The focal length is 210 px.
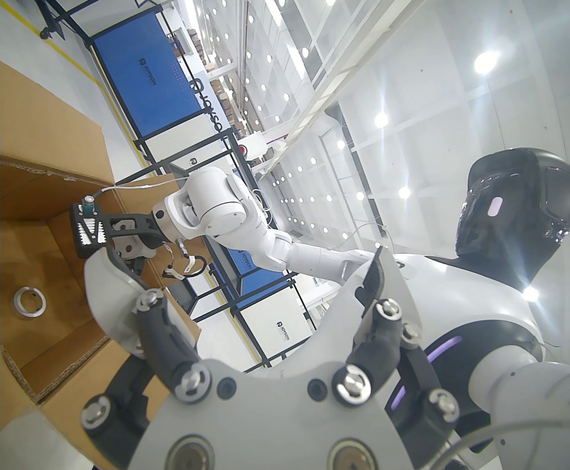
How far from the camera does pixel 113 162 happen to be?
77.67 inches

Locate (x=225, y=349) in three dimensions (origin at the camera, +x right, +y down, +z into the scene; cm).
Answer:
(-57.3, 133.3, 253.9)

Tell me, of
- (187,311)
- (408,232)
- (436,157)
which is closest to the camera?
(187,311)

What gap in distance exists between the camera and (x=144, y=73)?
8.558ft

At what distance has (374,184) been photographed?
18.194 feet

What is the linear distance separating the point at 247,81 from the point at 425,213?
6.399 metres

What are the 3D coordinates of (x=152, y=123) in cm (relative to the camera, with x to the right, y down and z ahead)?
(-160.4, -154.7, 276.1)

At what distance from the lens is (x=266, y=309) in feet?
11.428

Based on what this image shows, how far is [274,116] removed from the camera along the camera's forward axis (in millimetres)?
6890

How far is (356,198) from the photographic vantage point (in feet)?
20.087

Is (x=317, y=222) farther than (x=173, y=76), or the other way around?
(x=317, y=222)

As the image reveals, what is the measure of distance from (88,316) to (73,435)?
32.1cm

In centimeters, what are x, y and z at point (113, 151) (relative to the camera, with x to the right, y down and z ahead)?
(-160.4, -87.9, 206.4)

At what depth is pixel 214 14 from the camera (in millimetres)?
4994

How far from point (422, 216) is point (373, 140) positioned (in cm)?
211.1

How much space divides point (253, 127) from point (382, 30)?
4286 mm

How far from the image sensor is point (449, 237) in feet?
14.329

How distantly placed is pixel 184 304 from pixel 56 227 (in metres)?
0.953

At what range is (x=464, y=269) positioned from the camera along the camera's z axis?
360mm

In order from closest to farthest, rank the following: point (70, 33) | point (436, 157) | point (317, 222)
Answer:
1. point (70, 33)
2. point (436, 157)
3. point (317, 222)

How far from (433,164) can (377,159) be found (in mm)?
1306

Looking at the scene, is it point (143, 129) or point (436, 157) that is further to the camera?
point (436, 157)

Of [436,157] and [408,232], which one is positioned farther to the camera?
[408,232]
